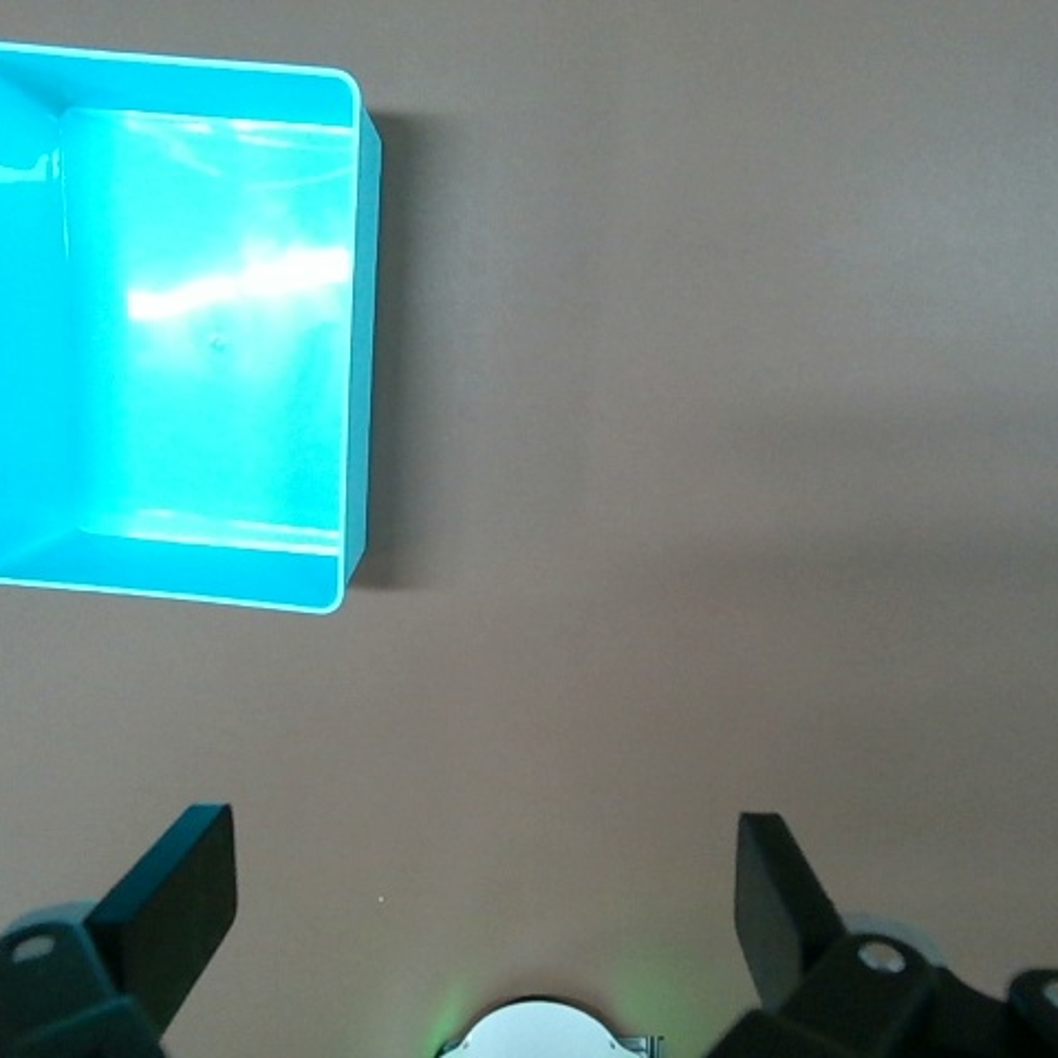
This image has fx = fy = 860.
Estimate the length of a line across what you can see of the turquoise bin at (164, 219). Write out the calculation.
Physical size ≈ 32.3 cm
Opposite edges: (140, 593), (162, 58)
Apparent size = √((162 - 140)² + (593 - 58)²) = 535 px
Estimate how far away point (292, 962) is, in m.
0.734
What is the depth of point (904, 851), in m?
0.687
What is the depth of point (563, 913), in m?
0.712
